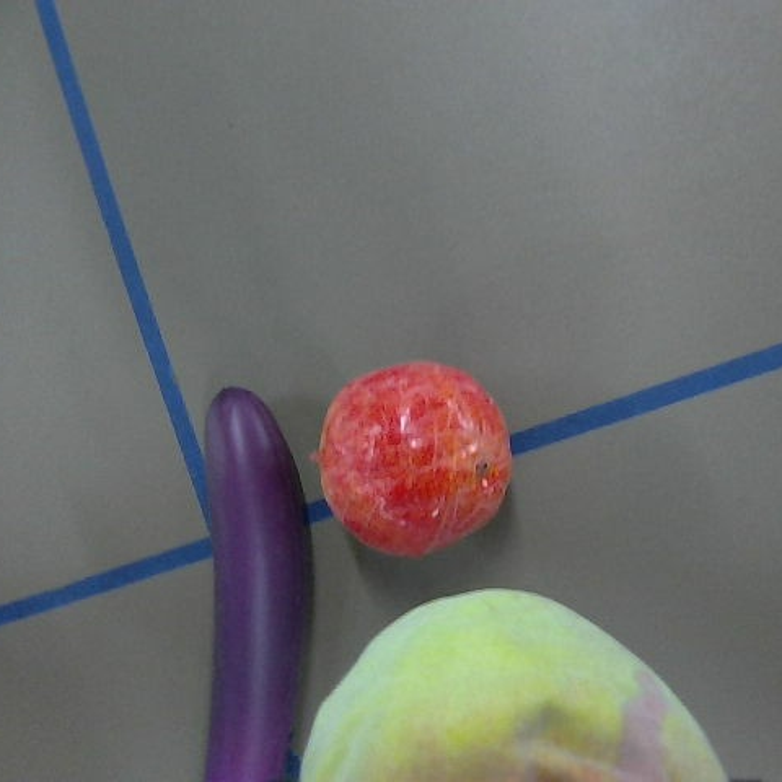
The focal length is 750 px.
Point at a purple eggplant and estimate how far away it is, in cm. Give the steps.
Position in the image: (259, 530)
Endpoints: (215, 584), (310, 584)
Size in the image = 310 - 215 = 95 px
Real size ~ 4.2 cm
Depth = focal length * real size / size in the image = 750 * 4.2 / 95 = 33.2 cm
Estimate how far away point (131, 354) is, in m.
0.379
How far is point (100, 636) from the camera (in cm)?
38.6
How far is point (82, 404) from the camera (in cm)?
38.5
